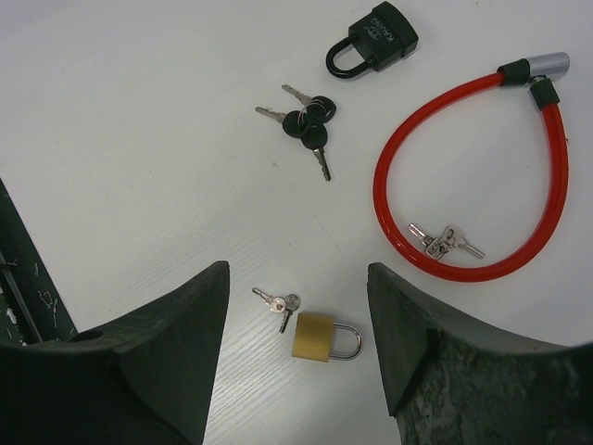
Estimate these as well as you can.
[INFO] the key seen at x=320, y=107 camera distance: 35.4 cm
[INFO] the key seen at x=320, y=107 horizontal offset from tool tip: 2.0 cm right
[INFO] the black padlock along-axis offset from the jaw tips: 28.8 cm
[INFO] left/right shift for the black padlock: 8.2 cm right
